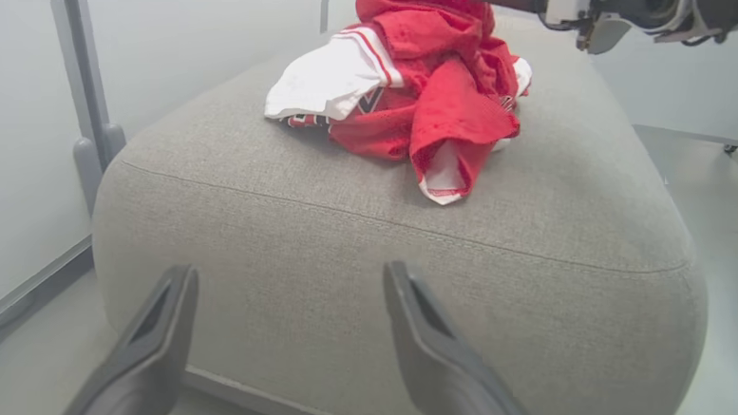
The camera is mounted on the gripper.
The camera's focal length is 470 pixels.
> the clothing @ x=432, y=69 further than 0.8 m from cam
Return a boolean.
false
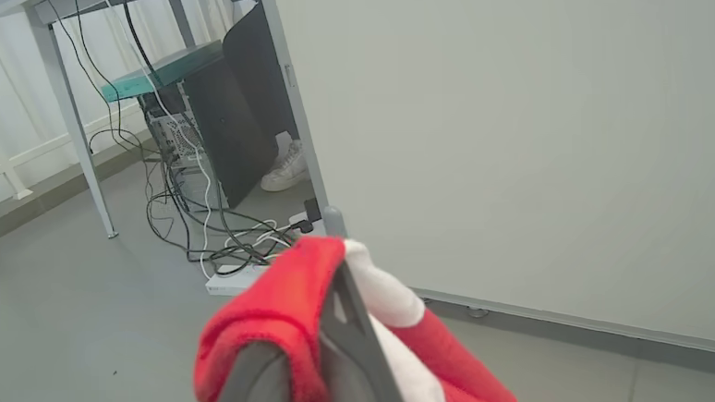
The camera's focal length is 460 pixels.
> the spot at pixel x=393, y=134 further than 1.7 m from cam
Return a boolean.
false
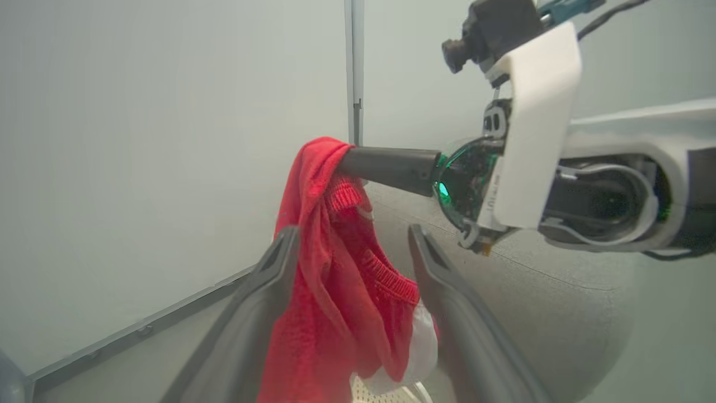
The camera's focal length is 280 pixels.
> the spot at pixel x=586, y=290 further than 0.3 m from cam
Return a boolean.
true
